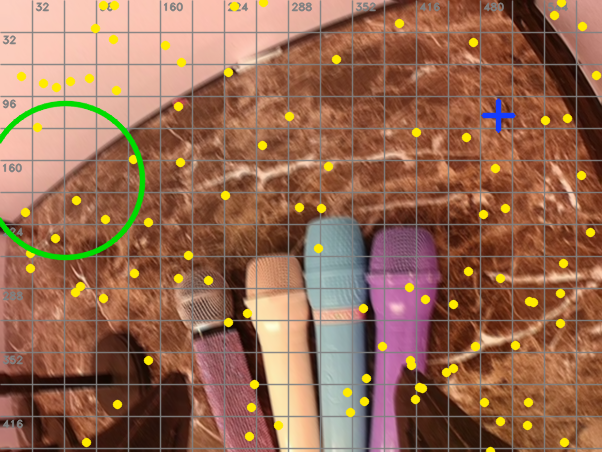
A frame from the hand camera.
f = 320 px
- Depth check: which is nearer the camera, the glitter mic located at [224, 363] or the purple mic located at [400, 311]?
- the purple mic
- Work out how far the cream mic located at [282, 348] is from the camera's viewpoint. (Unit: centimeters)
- approx. 21.4 centimetres
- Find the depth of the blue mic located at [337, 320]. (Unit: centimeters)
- approx. 20.0 centimetres
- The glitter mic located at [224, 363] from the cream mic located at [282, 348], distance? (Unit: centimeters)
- approx. 5.3 centimetres
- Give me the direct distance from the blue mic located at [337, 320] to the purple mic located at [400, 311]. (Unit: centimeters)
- approx. 4.2 centimetres
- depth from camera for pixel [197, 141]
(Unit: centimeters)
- approx. 34.7 centimetres
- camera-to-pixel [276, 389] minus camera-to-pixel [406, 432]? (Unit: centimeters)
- approx. 12.6 centimetres
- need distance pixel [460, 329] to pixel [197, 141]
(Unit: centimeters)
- approx. 31.9 centimetres
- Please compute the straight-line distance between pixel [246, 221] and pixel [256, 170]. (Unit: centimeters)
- approx. 4.9 centimetres
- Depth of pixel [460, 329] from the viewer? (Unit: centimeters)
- approx. 19.8 centimetres
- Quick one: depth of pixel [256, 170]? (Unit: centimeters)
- approx. 30.1 centimetres
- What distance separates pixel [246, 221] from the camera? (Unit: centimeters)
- approx. 29.3 centimetres
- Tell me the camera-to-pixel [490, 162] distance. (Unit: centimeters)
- approx. 21.0 centimetres
